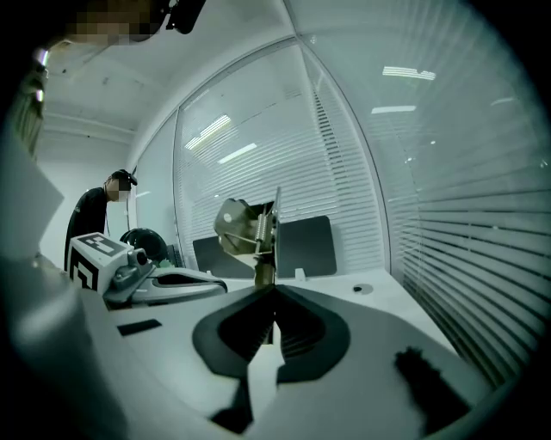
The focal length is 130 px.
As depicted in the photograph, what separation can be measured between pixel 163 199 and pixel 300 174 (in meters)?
1.107

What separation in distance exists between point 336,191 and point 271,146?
14.14 inches

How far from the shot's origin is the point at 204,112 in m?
0.732

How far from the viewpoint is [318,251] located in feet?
1.570

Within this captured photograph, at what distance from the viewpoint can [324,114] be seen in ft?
1.594

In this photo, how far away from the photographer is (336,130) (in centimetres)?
47.6

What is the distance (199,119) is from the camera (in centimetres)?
75.0

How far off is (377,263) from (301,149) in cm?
58.0

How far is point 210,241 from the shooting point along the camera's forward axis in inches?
26.58

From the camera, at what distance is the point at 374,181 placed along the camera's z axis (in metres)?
0.429

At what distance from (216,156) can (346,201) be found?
729 millimetres

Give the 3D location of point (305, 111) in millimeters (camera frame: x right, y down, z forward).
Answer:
(138, -509, 509)

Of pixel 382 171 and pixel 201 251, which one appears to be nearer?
pixel 382 171

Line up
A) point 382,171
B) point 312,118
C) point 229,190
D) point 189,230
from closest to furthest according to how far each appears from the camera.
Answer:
point 382,171
point 312,118
point 229,190
point 189,230

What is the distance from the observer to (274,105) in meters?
0.555

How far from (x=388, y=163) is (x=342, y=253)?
0.396 m

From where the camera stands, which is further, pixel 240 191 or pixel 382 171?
pixel 240 191

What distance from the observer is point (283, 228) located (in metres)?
0.521

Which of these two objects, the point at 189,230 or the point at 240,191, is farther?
the point at 189,230

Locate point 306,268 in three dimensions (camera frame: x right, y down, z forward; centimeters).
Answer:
(12.4, 20.6, 49.8)

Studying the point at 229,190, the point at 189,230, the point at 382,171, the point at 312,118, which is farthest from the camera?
the point at 189,230

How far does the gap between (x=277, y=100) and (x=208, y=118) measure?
1.675ft

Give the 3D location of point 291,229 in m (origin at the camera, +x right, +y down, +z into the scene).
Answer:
(0.061, 0.048, 0.511)
